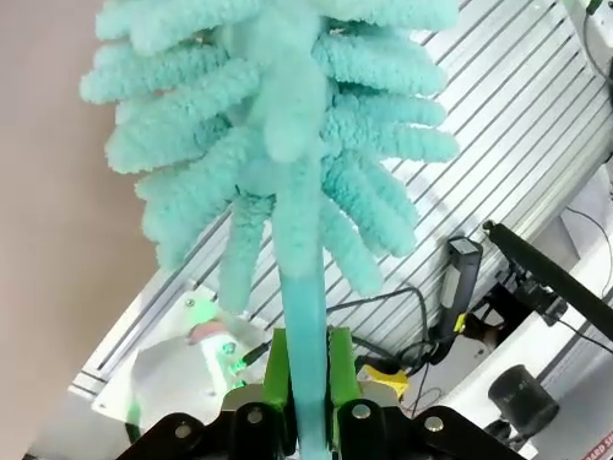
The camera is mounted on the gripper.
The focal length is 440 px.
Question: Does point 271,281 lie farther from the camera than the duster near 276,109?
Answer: Yes.

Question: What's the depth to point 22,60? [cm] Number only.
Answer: 21.8

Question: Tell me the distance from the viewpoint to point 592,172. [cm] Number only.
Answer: 64.6

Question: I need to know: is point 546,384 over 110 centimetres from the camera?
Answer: No.

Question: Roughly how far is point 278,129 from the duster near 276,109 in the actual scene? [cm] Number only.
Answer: 0.4

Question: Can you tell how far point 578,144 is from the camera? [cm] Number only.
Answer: 60.4

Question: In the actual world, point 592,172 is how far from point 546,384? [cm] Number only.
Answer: 39.4

